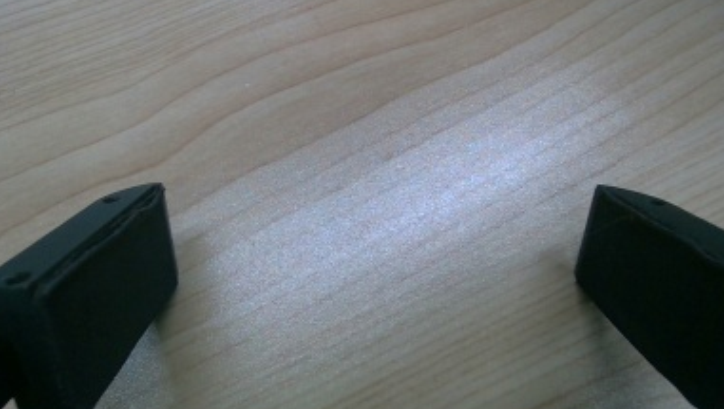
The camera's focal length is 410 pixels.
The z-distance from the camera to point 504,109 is 11.7 cm.
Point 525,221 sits 10.4 cm from the camera.
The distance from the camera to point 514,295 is 9.7 cm.
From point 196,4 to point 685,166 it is 15.0 cm.
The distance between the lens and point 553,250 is 10.2 cm.
